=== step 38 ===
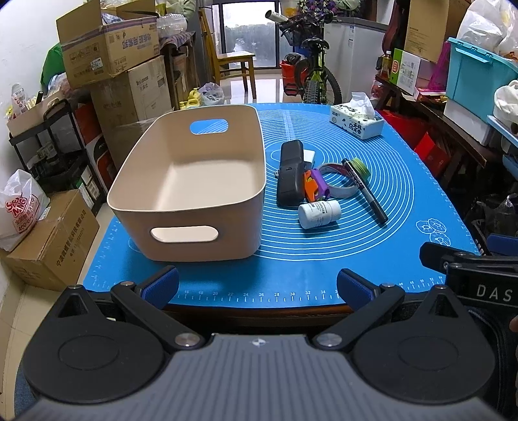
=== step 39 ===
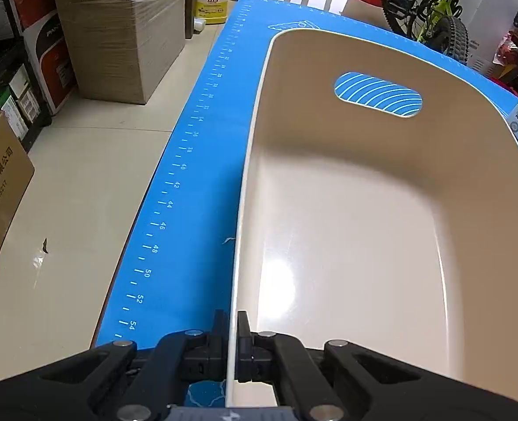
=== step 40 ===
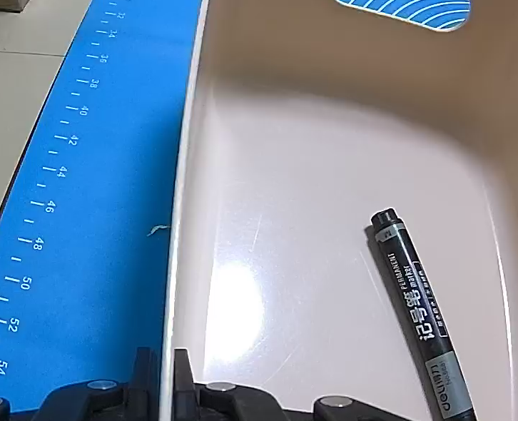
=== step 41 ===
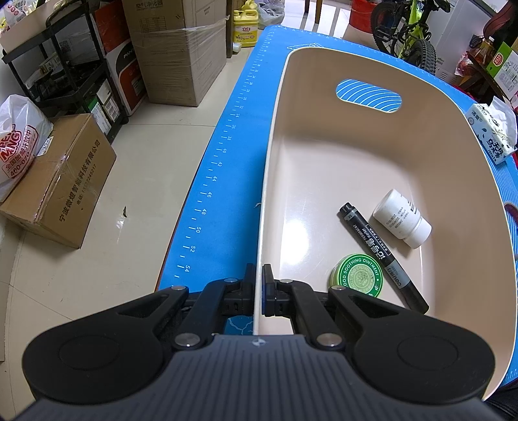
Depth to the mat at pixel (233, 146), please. Maybe 27 centimeters.
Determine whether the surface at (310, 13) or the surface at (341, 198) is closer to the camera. Pretty sure it's the surface at (341, 198).
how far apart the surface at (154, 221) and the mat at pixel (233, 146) My estimate is 55 centimeters.
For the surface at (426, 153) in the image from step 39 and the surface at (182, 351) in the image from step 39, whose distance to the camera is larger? The surface at (426, 153) in the image from step 39, I'd say.
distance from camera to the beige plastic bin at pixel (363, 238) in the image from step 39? 26 centimeters.
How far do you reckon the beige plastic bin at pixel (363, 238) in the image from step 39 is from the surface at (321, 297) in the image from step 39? Estimated: 7 centimeters.
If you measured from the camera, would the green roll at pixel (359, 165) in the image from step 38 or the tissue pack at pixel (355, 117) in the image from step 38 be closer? The nearer one is the green roll.
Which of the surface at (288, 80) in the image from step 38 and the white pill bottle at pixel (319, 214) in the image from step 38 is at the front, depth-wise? Closer: the white pill bottle at pixel (319, 214) in the image from step 38
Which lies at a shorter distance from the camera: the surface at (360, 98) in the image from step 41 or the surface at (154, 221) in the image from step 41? the surface at (360, 98) in the image from step 41
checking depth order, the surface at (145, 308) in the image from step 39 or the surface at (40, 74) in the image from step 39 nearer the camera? The surface at (145, 308) in the image from step 39, by the look of it.
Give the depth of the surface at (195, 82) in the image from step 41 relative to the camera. It's 83 centimeters away.
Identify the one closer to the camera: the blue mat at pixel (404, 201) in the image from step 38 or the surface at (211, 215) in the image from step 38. That's the surface at (211, 215) in the image from step 38.
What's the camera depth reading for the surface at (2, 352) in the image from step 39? Roughly 52 centimeters from the viewpoint.
